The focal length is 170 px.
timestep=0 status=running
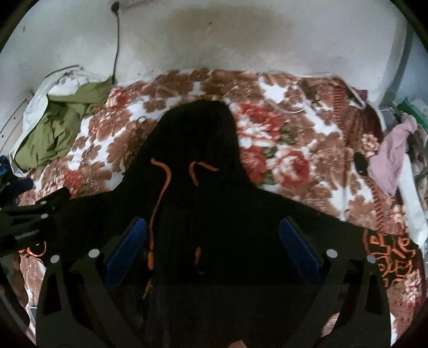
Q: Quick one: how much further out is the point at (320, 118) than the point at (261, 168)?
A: 70 millimeters
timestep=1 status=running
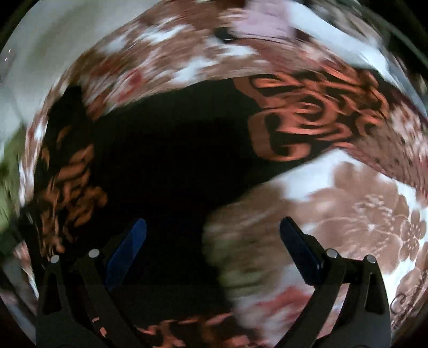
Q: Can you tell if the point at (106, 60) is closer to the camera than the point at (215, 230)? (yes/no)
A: no
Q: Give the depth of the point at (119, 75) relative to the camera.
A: 381 millimeters
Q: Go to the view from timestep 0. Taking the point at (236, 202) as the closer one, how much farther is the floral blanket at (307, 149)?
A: 104 millimeters
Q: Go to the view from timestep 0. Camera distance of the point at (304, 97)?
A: 490 millimeters
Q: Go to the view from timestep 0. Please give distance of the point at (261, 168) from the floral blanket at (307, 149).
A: 170 millimeters
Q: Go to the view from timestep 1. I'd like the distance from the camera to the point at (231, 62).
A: 323 millimeters
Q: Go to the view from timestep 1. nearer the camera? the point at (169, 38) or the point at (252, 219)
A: the point at (252, 219)
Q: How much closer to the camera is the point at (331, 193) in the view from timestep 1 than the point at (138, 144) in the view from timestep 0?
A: 261 millimeters
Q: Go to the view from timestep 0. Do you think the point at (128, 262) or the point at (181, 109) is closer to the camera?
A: the point at (128, 262)
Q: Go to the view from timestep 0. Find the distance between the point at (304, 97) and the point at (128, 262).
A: 653 millimeters
